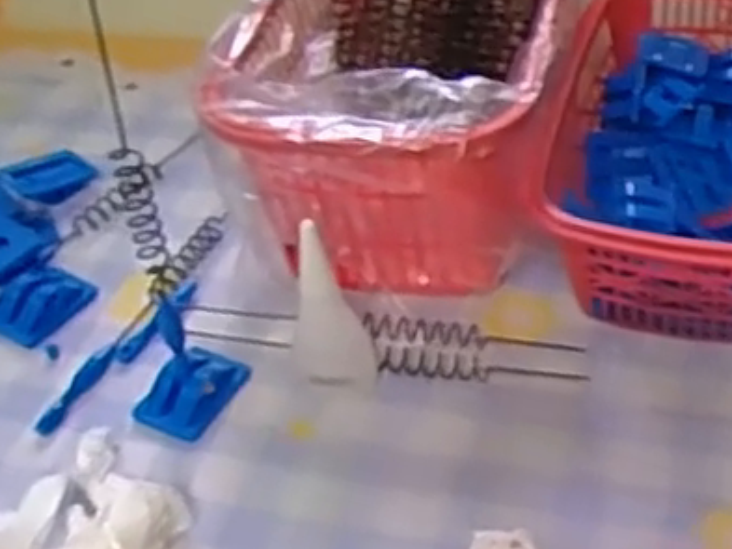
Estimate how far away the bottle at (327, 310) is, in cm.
48.0
